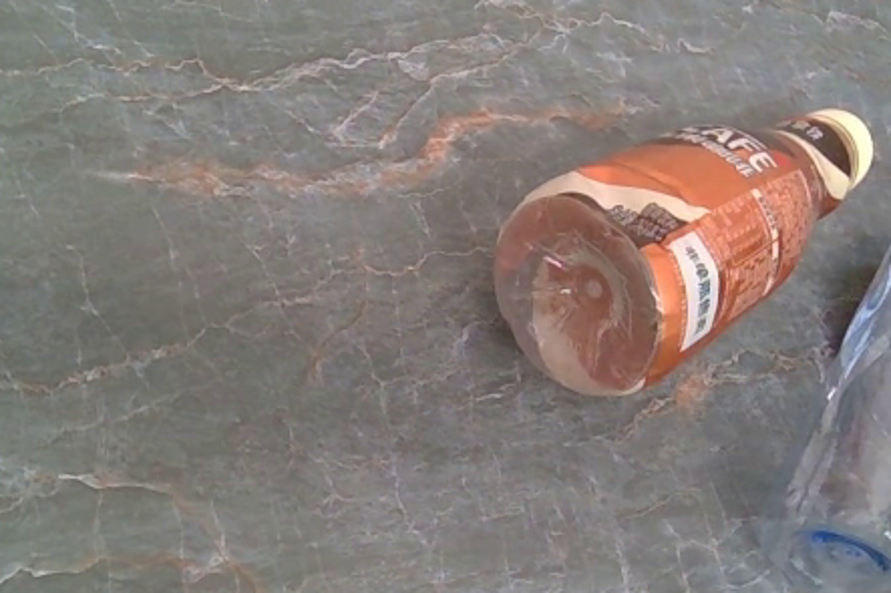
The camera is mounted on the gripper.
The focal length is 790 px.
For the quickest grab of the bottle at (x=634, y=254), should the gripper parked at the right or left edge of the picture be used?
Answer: Right.
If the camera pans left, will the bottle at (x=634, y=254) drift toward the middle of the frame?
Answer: No.
